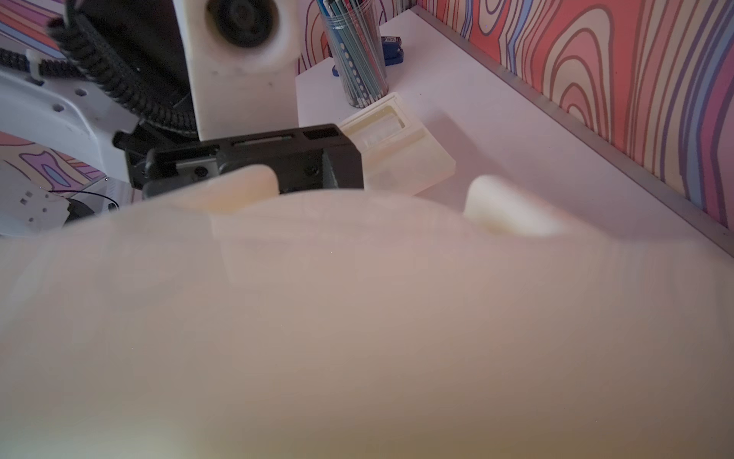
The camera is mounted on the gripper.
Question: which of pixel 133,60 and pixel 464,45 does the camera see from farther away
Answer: That's pixel 464,45.

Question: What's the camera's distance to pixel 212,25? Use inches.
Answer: Maybe 4.0 in.

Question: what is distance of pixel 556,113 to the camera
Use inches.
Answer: Estimated at 15.1 in.

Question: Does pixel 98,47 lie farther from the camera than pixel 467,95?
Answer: No.

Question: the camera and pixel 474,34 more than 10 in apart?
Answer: Yes.

